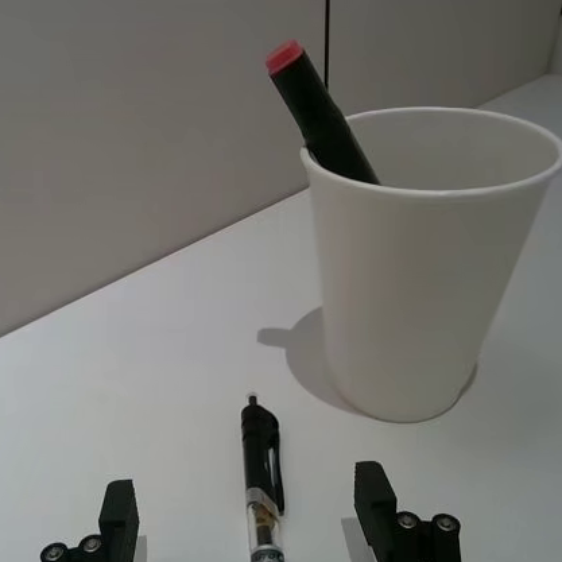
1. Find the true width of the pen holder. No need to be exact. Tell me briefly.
The pen holder: about 0.08m.
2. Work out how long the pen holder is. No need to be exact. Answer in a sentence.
That's around 0.13m.
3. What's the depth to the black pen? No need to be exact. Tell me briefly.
0.20m, roughly.
